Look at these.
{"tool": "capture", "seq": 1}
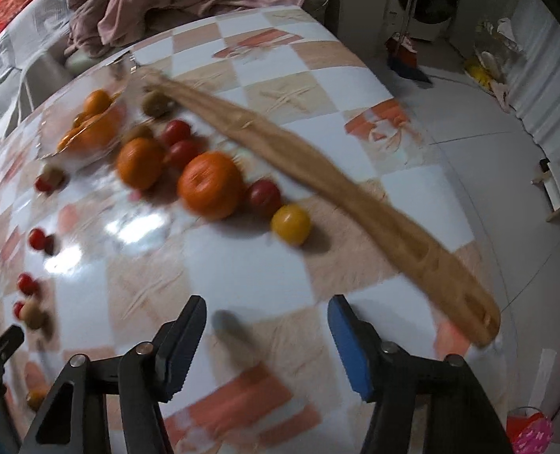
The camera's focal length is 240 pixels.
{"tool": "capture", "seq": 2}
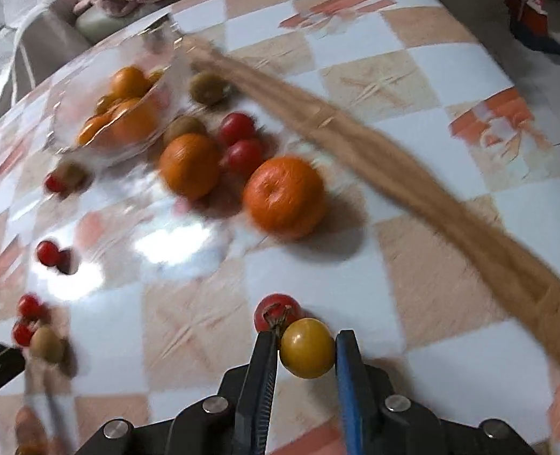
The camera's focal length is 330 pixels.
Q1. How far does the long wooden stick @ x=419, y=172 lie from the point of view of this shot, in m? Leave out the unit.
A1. 0.151

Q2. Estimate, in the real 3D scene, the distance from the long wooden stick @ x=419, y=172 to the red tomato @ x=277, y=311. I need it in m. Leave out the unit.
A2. 0.096

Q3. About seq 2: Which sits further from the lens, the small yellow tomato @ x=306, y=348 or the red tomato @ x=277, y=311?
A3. red tomato

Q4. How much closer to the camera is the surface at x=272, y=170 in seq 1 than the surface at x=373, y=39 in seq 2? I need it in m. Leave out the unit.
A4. 0.058

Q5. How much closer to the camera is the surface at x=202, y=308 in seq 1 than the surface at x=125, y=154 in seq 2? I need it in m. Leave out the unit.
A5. 0.104

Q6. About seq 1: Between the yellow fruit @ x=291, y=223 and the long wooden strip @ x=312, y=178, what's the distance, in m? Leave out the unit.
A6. 0.034

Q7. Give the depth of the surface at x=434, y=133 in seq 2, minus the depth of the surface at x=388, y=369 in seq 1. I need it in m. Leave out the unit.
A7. 0.111

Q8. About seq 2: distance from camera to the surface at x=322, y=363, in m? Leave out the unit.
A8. 0.111

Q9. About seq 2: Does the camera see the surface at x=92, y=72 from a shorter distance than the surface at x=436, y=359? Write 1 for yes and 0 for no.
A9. 0

